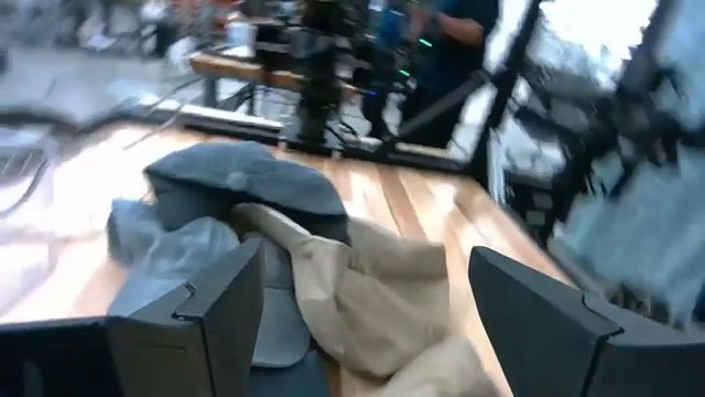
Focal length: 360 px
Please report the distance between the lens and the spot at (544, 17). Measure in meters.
From where the picture was taken, the spot at (544, 17) is about 0.666 m away.
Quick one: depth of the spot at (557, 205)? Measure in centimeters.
From the lens, the spot at (557, 205) is about 83.4 cm away.
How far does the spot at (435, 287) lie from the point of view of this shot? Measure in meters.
In this image, the depth of the spot at (435, 287) is roughly 0.378 m.
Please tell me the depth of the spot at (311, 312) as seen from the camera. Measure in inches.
The distance between the lens and the spot at (311, 312) is 10.5 in.
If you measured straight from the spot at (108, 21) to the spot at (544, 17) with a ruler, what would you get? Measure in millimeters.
distance from the spot at (108, 21) to the spot at (544, 17) is roughly 5868 mm
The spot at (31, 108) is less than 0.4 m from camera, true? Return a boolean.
False
